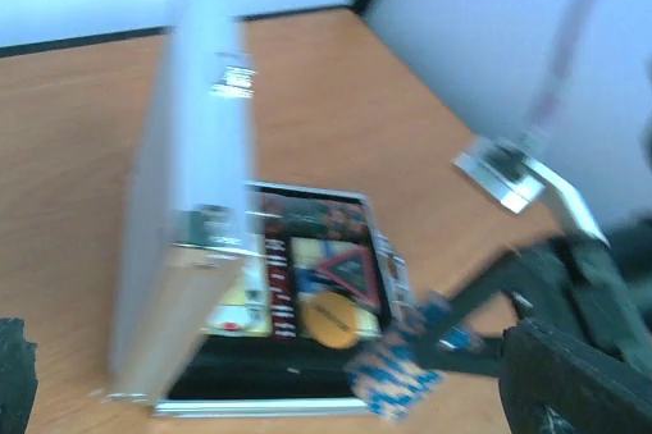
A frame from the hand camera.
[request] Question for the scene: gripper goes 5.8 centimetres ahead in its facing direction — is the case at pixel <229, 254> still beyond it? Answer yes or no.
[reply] Yes
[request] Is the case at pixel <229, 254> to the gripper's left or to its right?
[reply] Left
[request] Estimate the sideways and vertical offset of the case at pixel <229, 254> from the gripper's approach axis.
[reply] Left 1.4 centimetres; down 3.5 centimetres
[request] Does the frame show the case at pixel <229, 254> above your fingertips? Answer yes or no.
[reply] Yes
